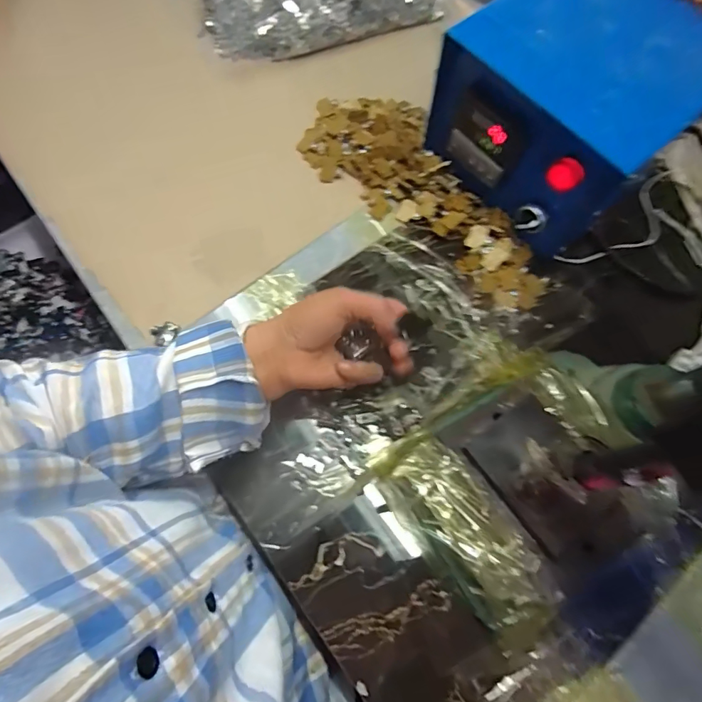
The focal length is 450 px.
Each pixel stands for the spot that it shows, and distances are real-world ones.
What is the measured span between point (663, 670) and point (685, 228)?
423 millimetres

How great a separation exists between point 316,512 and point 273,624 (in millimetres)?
97

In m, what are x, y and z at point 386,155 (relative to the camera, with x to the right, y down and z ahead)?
(0.038, -0.210, 0.482)

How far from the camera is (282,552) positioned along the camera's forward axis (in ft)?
1.176

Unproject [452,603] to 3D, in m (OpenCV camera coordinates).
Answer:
(0.079, 0.198, 0.358)

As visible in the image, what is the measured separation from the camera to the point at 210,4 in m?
0.555

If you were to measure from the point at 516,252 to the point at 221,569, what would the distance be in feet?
1.293

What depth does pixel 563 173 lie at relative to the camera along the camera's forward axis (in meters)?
0.374

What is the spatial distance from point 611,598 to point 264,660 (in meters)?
0.280

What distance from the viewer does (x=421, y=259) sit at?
0.468 metres

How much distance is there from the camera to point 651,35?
0.378m

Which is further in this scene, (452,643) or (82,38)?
(82,38)

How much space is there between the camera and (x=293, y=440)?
1.274 feet

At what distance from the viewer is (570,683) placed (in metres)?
0.346

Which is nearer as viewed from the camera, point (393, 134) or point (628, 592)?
point (628, 592)

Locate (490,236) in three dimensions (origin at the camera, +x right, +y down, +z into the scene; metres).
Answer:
(0.141, -0.117, 0.463)

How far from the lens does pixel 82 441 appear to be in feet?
0.936

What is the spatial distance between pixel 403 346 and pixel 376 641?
22.5cm

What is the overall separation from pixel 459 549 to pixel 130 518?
228 millimetres

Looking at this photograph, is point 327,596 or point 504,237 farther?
point 504,237

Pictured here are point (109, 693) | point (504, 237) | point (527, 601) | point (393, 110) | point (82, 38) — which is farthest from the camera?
point (82, 38)

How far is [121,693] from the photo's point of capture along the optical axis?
0.169m

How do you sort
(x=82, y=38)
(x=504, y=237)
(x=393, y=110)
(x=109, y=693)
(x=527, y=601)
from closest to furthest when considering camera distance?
1. (x=109, y=693)
2. (x=527, y=601)
3. (x=504, y=237)
4. (x=393, y=110)
5. (x=82, y=38)
